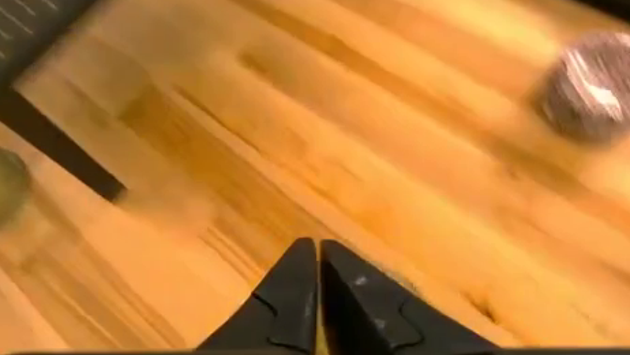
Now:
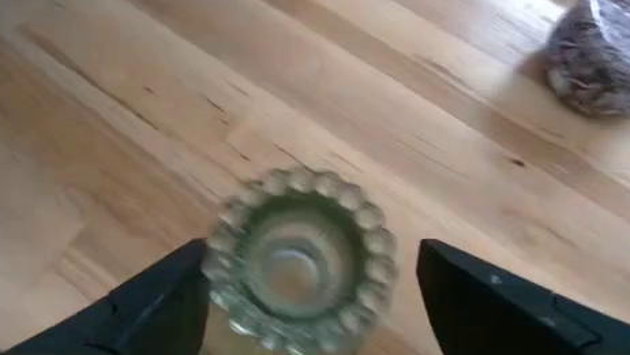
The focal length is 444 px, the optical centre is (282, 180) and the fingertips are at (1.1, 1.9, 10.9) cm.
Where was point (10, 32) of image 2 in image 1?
[168, 89]
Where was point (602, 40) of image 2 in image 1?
[572, 87]
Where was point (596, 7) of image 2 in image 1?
[571, 63]
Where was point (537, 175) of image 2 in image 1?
[529, 184]
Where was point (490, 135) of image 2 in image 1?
[494, 155]
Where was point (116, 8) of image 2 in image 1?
[232, 70]
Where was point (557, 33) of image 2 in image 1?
[545, 79]
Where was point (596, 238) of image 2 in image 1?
[570, 230]
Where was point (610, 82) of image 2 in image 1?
[580, 117]
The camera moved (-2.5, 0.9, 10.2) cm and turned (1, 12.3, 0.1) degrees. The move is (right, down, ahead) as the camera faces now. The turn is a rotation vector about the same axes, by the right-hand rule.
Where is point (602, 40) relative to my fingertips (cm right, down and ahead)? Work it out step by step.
Match in image 1: (572, 87)
Lens distortion: small
With the camera's turn undone = (572, 87) rotated by (-1, -12.3, -0.1) degrees = (450, 104)
Disparity in x = 450 - 602 = -152 px
Pixels from centre = 450 - 282 = 168 px
Depth = (focal length * move right - pixels from centre * move ahead) / disparity = (444 * (-2.5) - 168 * 10.2) / (-152) = (-1110 - 1713.6) / (-152) = -2823.6 / (-152) = 18.6 cm
Right of the camera ≈ 13.6 cm
Down from the camera ≈ -6.0 cm
Offset = (right, down, depth) - fingertips = (13.6, -6.0, 18.6) - (1.1, 1.9, 10.9) = (12.5, -7.9, 7.7) cm
If I closed now, would that point be between the fingertips? no
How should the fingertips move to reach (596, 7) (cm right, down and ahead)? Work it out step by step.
Match in image 1: (571, 63)
Lens distortion: small
With the camera's turn undone = (571, 63) rotated by (-1, -12.3, -0.1) degrees = (449, 83)
Disparity in x = 449 - 596 = -147 px
Pixels from centre = 449 - 282 = 167 px
Depth = (focal length * move right - pixels from centre * move ahead) / disparity = (444 * (-2.5) - 167 * 10.2) / (-147) = (-1110 - 1703.4) / (-147) = -2813.4 / (-147) = 19.1 cm
Right of the camera ≈ 13.7 cm
Down from the camera ≈ -7.6 cm
Offset = (right, down, depth) - fingertips = (13.7, -7.6, 19.1) - (1.1, 1.9, 10.9) = (12.6, -9.5, 8.2) cm
If I closed now, would that point be between the fingertips? no
